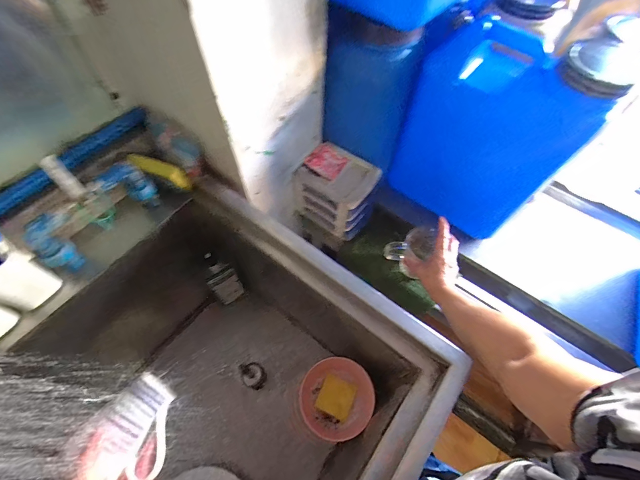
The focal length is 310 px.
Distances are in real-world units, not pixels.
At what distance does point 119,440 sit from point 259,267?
539 millimetres

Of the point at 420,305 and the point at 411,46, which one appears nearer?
the point at 411,46

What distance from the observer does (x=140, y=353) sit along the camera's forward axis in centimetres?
82.3

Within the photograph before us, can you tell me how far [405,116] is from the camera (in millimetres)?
720

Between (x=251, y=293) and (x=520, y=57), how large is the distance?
811 mm

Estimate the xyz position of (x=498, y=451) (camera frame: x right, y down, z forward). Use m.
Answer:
(0.687, 0.812, 1.192)

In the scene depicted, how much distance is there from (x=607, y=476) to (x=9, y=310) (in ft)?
2.343

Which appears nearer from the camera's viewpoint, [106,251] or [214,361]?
[106,251]

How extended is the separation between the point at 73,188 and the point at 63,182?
0.015 meters

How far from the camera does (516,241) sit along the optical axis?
1.014 meters

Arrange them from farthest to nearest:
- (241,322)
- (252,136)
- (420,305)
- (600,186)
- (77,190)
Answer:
(600,186), (241,322), (420,305), (252,136), (77,190)

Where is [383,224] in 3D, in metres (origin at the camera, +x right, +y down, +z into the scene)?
(0.186, -0.044, 0.912)

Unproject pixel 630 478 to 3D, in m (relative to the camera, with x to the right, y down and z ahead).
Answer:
(0.187, 0.144, 0.187)

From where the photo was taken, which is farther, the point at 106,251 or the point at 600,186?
the point at 600,186

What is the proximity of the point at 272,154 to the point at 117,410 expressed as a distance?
480 millimetres

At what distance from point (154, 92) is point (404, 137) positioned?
0.556 meters

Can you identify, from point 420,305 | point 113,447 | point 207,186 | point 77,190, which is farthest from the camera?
point 420,305

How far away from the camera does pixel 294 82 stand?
54.7cm

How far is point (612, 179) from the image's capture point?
1.111 metres

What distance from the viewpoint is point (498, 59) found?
57.1 centimetres

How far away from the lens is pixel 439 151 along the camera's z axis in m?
0.743

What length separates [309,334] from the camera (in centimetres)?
89.0

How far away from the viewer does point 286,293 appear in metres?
0.903
